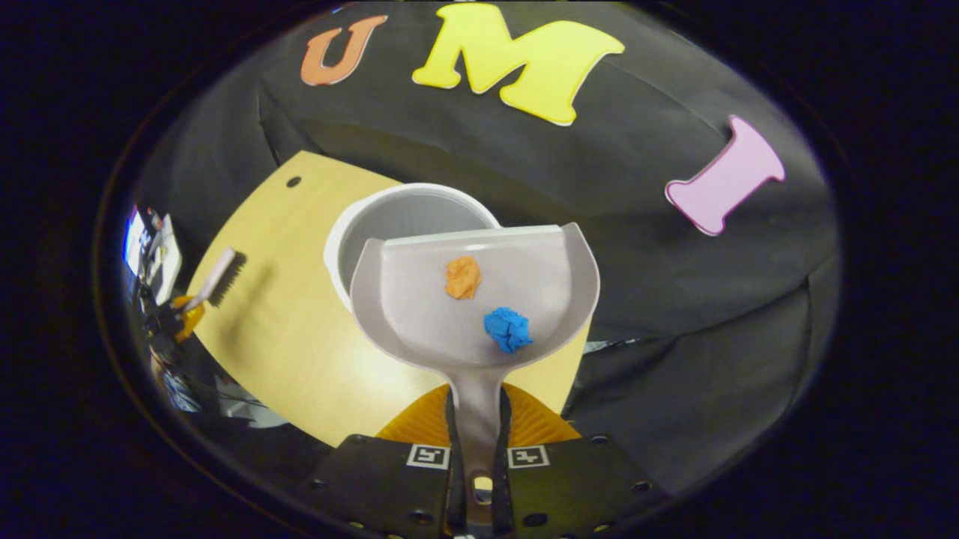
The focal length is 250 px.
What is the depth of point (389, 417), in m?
0.419
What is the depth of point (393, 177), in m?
0.604
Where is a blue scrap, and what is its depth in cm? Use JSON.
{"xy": [507, 326], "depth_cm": 17.0}
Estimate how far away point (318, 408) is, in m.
0.391
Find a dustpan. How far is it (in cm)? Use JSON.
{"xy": [421, 324], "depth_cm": 18.3}
